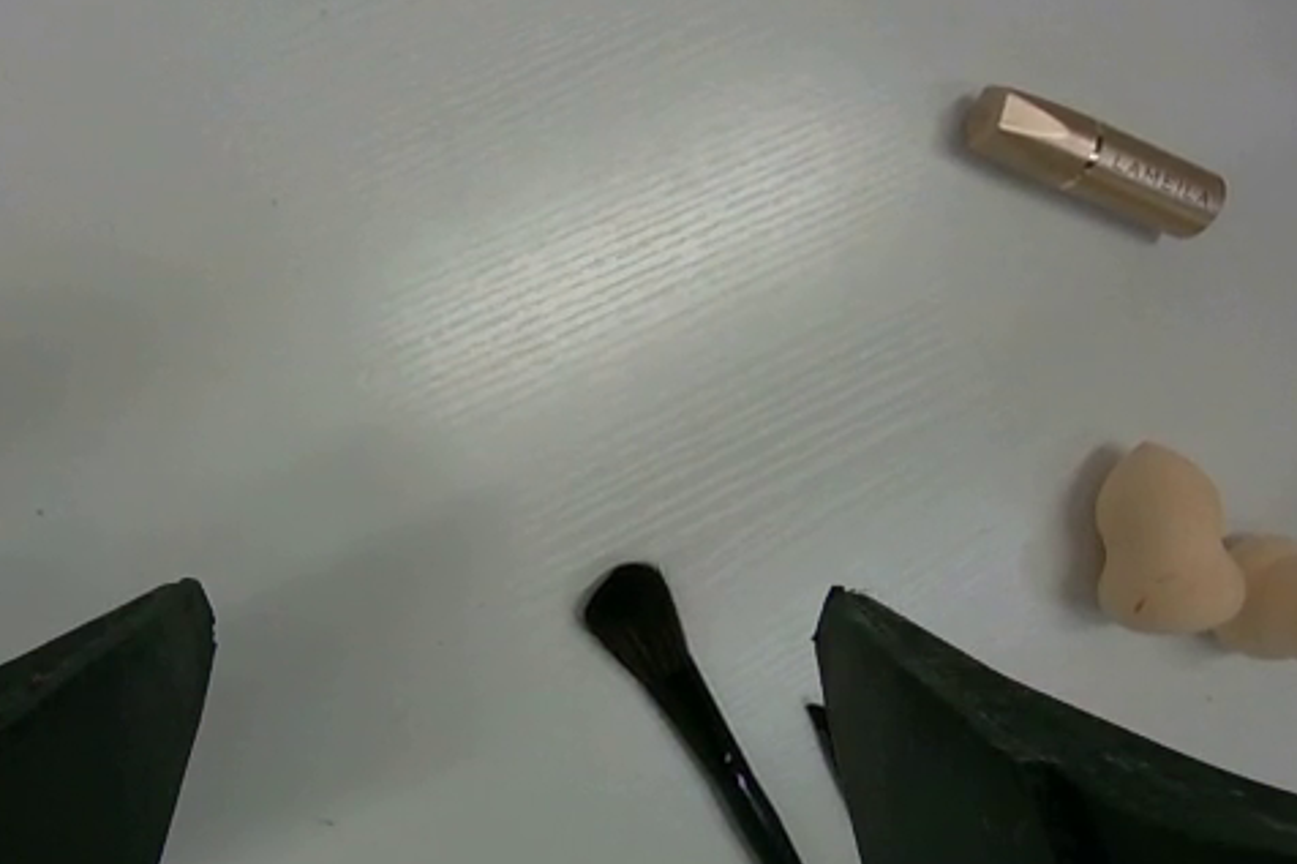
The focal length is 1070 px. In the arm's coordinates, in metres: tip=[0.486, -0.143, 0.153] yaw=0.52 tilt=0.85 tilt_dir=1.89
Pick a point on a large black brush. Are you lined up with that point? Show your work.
Large black brush: pixel (633, 611)
Where the gripper would land if lowered vertically: (418, 526)
Offset right in the image ≈ 0.058 m
Offset up in the image ≈ -0.024 m
Image right, in the arm's axes = (cos(yaw), sin(yaw)) = (cos(0.52), sin(0.52)) = (0.868, 0.497)
Image up, in the arm's axes = (-sin(yaw), cos(yaw)) = (-0.497, 0.868)
Move = offset right × image right + offset up × image up = 0.058 × (0.868, 0.497) + (-0.024) × (-0.497, 0.868) = (0.062, 0.008) m
Target = tip + move = (0.486, -0.143) + (0.062, 0.008) = (0.548, -0.135) m
Distance to move = √(0.062² + 0.008²) = 0.063 m
Lined up (within 0.02 m)? 0.063 ≥ 0.02, so no
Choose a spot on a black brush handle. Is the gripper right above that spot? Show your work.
Black brush handle: pixel (688, 699)
Where the gripper would land if lowered vertically: (418, 526)
Offset right in the image ≈ 0.075 m
Offset up in the image ≈ -0.051 m
Image right, in the arm's axes = (cos(yaw), sin(yaw)) = (cos(0.52), sin(0.52)) = (0.868, 0.497)
Image up, in the arm's axes = (-sin(yaw), cos(yaw)) = (-0.497, 0.868)
Move = offset right × image right + offset up × image up = 0.075 × (0.868, 0.497) + (-0.051) × (-0.497, 0.868) = (0.090, -0.007) m
Target = tip + move = (0.486, -0.143) + (0.090, -0.007) = (0.576, -0.150) m
Distance to move = √(0.090² + (-0.007)²) = 0.090 m
Lined up (within 0.02 m)? 0.090 ≥ 0.02, so no
